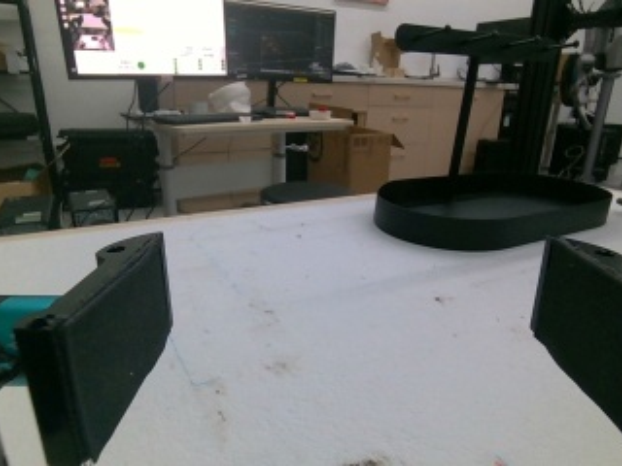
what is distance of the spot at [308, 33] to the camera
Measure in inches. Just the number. 79.6
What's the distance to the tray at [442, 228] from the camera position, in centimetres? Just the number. 40.2
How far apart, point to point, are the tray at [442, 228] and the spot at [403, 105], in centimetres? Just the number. 246.1
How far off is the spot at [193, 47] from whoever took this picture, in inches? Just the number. 68.0
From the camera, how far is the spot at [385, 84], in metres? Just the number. 2.571
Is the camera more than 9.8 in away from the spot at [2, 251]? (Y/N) Y.
